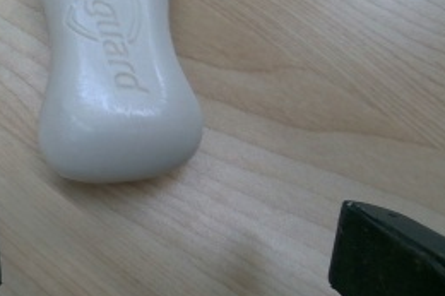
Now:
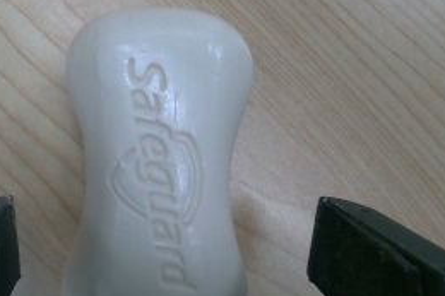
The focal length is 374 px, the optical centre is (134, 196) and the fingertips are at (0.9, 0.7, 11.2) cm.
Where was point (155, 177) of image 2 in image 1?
[101, 11]
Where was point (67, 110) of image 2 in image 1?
[35, 20]
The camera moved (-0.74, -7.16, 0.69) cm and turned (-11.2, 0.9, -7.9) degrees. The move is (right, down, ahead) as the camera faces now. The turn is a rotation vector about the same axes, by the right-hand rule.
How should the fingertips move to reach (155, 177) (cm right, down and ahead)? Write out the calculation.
In image 1: (101, 11)
Lens distortion: small
With the camera's turn undone = (101, 11) rotated by (11.2, -0.9, 7.9) degrees = (125, -95)
Disparity in y = -95 − 177 = -272 px
Pixels from centre = -95 − 196 = -291 px
Depth = (focal length × move down − pixels from centre × move ahead) / disparity = (374 × (-7.16) − (-291) × 0.69) / (-272) = (-2677.84 − (-200.79)) / (-272) = -2477.05 / (-272) = 9.1 cm
Right of the camera = (x − centre x) × depth / focal length = (155 − 134) × 9.1 / 374 = 0.5 cm
Down from the camera = (y − centre y) × depth / focal length = (177 − 196) × 9.1 / 374 = -0.5 cm
Offset = (right, down, depth) − fingertips = (0.5, -0.5, 9.1) − (0.9, 0.7, 11.2) = (-0.4, -1.2, -2.1) cm
Would closing now pinch that exact spot? maybe
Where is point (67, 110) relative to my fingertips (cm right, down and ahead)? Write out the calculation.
In image 1: (35, 20)
Lens distortion: small
With the camera's turn undone = (35, 20) rotated by (11.2, -0.9, 7.9) degrees = (50, -95)
Disparity in y = -95 − 110 = -205 px
Pixels from centre = -95 − 196 = -291 px
Depth = (focal length × move down − pixels from centre × move ahead) / disparity = (374 × (-7.16) − (-291) × 0.69) / (-205) = (-2677.84 − (-200.79)) / (-205) = -2477.05 / (-205) = 12.1 cm
Right of the camera = (x − centre x) × depth / focal length = (67 − 134) × 12.1 / 374 = -2.2 cm
Down from the camera = (y − centre y) × depth / focal length = (110 − 196) × 12.1 / 374 = -2.8 cm
Offset = (right, down, depth) − fingertips = (-2.2, -2.8, 12.1) − (0.9, 0.7, 11.2) = (-3.1, -3.5, 0.9) cm
Would closing now pinch that exact spot? no
